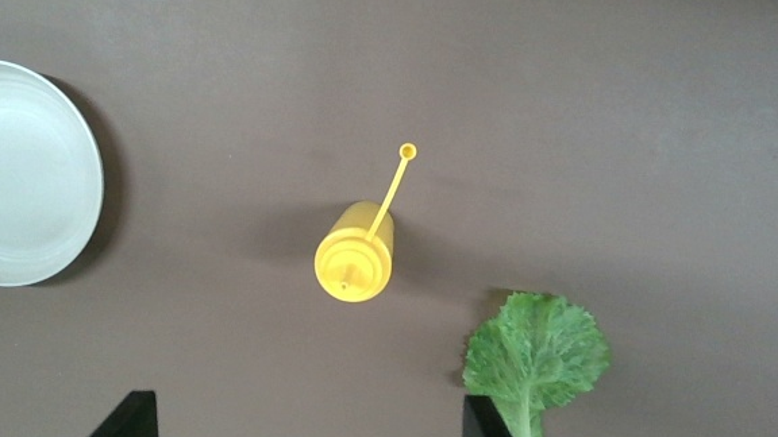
Does the yellow squeeze bottle sit on the left-hand side of the gripper in this picture? Answer in JSON. Answer: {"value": false}
To get my fingers lined up with the green lettuce leaf, which way and how far do I move sideways (cm)? Answer in JSON. Count left as positive. Answer: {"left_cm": -17.6}
Project the fingertip-to-yellow squeeze bottle vector onto the approach axis: how long is it (cm)? Answer in JSON. Answer: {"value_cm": 14.8}
What depth does the camera see the green lettuce leaf at (cm)? Answer in JSON. Answer: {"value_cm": 44.4}
